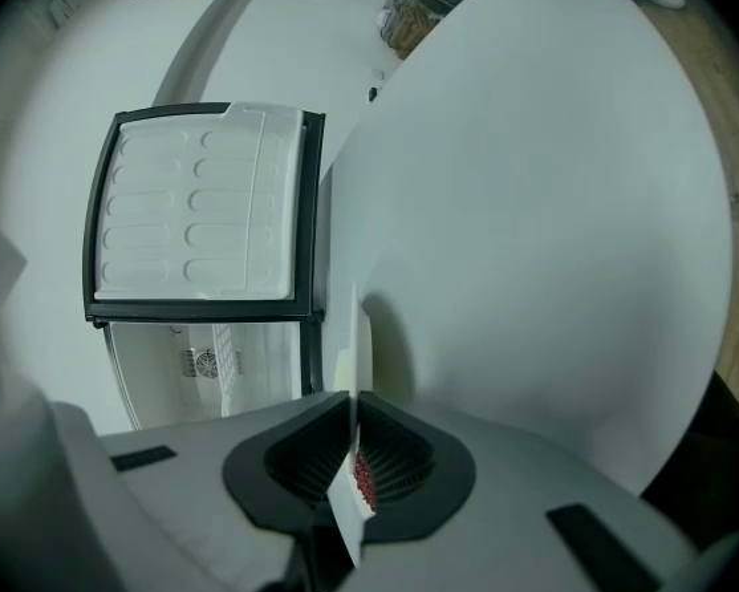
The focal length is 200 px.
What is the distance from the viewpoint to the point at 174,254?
24.6cm

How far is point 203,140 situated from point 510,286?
0.47m

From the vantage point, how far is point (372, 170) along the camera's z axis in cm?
19.2

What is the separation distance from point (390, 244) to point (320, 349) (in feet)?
1.09

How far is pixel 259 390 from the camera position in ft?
1.83

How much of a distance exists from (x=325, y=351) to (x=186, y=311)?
270 mm

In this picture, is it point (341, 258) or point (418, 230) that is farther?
point (341, 258)

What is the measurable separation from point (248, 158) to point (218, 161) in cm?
5.5

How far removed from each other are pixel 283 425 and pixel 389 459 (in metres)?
0.05

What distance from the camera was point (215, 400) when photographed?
1.634ft

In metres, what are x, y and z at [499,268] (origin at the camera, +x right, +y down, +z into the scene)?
(0.063, -0.013, 0.087)

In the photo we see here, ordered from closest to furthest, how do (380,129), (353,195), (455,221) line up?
(455,221), (380,129), (353,195)

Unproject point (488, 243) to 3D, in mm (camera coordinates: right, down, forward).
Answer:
(60, -26, 91)

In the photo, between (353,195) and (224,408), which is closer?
(353,195)

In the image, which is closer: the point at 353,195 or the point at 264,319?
the point at 353,195

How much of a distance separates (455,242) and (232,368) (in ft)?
1.91

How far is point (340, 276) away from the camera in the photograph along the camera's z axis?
29.7cm

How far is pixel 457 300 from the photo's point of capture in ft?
0.37

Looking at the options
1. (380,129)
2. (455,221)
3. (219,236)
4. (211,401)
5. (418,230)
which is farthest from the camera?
(211,401)

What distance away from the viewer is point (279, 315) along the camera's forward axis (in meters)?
0.33

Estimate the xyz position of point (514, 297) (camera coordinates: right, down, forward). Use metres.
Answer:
(0.067, 0.001, 0.082)

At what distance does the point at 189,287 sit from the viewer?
0.26m

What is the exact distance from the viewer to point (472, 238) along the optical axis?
99 mm
